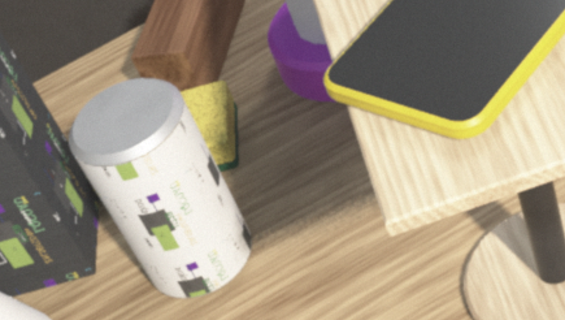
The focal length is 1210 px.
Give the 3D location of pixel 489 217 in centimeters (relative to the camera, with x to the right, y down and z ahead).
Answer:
(11.8, 3.3, 68.5)

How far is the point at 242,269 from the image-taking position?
71.6 centimetres

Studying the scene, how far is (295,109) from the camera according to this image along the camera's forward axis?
2.636 ft

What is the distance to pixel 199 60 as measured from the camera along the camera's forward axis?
82.2 centimetres

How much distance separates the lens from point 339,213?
72.4 cm

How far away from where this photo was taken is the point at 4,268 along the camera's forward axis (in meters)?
0.74

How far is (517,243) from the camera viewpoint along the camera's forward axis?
0.65 m

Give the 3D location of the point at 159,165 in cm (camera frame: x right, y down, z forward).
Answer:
(-6.5, 0.3, 63.9)

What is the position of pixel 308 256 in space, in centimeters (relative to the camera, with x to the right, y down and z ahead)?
(1.5, 5.7, 70.7)

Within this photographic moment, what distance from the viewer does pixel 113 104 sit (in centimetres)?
66.2

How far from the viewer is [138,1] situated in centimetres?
121.3

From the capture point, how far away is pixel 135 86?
2.188 ft
